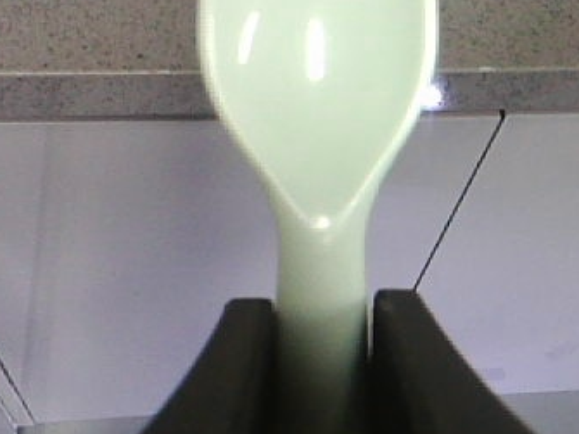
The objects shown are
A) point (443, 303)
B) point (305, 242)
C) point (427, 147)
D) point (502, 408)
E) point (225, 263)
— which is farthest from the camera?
point (443, 303)

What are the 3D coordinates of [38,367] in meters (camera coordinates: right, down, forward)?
(-0.256, 0.152, 0.903)

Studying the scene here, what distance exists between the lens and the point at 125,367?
927 mm

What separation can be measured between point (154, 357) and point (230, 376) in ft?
2.734

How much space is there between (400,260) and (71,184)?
0.300m

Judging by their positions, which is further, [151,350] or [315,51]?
[151,350]

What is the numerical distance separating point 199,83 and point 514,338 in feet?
1.971

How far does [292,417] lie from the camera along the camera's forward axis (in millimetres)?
115

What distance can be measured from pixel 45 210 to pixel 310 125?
52.9 centimetres

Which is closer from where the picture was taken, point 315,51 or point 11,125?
point 315,51

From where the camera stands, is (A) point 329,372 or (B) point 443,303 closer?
(A) point 329,372

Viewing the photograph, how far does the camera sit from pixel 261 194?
24.36 inches

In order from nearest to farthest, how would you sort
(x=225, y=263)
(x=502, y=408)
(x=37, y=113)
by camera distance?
(x=502, y=408), (x=37, y=113), (x=225, y=263)

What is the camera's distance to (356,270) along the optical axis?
117 millimetres

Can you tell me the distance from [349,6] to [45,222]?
1.800 ft

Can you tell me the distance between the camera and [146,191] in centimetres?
60.0

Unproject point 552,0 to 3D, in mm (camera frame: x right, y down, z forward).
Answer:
(167, -137, 526)

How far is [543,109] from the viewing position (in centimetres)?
55.3

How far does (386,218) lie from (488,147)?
0.114 meters

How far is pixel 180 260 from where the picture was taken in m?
0.707

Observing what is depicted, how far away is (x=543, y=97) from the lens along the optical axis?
0.525 meters

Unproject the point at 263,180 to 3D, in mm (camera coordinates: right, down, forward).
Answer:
(-4, -5, 117)

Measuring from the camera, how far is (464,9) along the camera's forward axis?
0.517m
